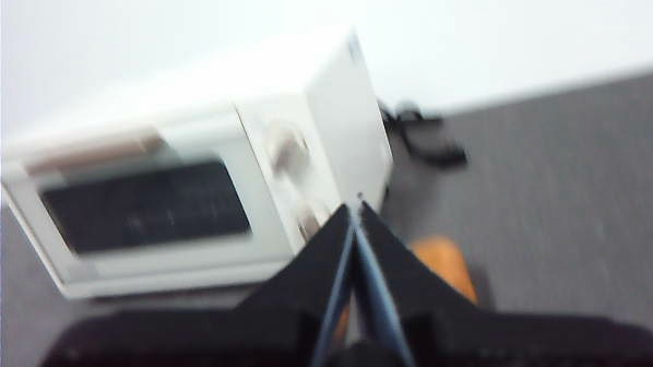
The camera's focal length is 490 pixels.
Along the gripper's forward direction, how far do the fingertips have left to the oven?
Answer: roughly 289 millimetres
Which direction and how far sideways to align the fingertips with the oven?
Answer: left by 138 millimetres
